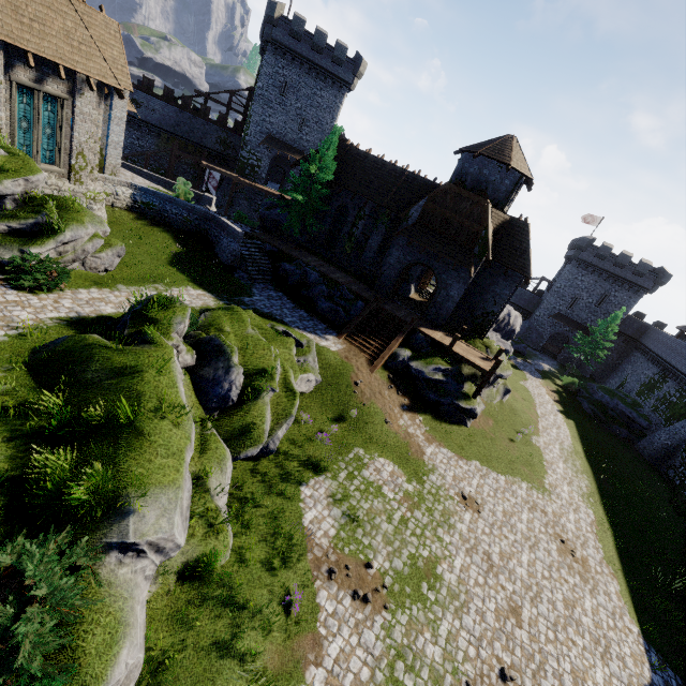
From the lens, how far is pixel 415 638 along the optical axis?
10.5 meters

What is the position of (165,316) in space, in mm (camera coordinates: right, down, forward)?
(-6509, -964, 12586)

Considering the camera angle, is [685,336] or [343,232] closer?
[343,232]

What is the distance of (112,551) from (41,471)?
7.74 ft

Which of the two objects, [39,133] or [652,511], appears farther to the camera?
[652,511]

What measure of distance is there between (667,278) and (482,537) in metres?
50.3

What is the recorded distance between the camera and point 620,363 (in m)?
51.9

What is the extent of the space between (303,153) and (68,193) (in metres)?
30.3

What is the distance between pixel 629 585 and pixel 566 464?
28.7ft

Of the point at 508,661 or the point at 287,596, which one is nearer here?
the point at 287,596

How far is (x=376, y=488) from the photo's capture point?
15.1 metres

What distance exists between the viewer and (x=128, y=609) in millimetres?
6883

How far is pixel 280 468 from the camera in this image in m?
13.9

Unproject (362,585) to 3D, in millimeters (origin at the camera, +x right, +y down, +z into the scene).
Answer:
(649, 7946, 11227)

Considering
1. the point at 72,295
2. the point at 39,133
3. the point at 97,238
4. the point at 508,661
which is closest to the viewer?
the point at 508,661

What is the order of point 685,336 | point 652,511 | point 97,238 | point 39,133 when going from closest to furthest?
point 97,238 < point 39,133 < point 652,511 < point 685,336

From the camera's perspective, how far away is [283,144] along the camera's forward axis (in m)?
42.4

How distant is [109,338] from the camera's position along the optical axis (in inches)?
490

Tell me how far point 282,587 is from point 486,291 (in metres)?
23.5

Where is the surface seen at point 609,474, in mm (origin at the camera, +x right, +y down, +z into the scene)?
(20178, 9947, 25984)

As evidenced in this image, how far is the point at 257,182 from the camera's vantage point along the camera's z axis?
44.2m

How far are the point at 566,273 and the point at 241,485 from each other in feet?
181

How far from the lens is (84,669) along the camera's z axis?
19.1 feet
